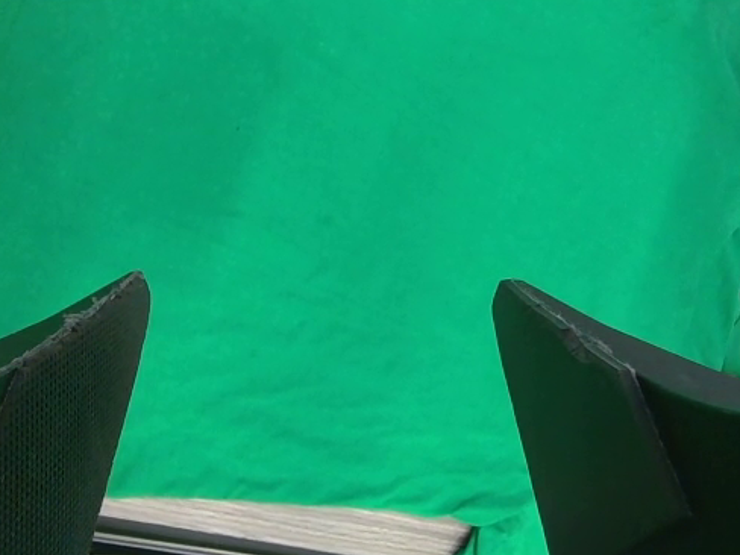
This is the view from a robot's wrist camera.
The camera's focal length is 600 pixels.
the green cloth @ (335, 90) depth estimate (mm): 322
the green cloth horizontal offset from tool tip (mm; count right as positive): 3
